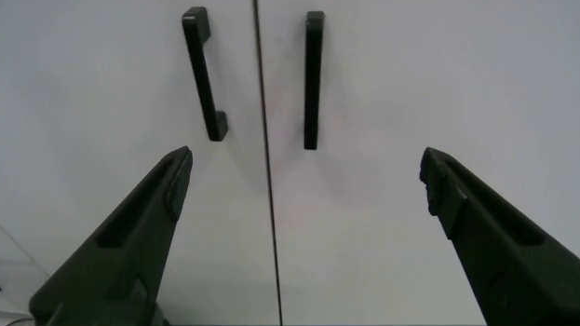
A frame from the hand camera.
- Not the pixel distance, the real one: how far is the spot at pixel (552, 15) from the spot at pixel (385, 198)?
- About 17.0 centimetres
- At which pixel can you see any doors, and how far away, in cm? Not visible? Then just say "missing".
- (363, 229), 31.3 centimetres
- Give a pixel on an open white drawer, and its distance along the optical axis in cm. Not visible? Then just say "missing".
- missing
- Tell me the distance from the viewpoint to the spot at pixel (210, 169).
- About 27.8 centimetres
